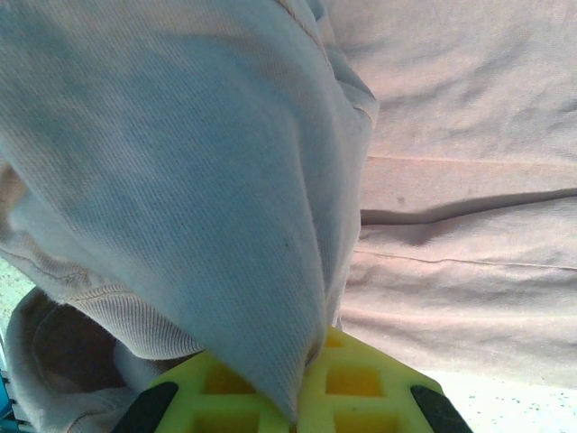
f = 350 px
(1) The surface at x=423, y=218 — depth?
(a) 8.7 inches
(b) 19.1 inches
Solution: a
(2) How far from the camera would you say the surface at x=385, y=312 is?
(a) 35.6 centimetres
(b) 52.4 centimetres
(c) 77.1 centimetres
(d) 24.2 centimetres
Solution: d
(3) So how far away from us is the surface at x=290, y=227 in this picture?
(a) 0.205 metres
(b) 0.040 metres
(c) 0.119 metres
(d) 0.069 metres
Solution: d
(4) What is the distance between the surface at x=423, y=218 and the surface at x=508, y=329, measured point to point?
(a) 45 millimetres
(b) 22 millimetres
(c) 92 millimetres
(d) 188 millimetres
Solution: c
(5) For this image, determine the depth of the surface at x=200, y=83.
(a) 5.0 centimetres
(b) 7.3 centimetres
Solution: b
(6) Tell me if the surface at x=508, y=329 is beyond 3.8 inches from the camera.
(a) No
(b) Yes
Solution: b
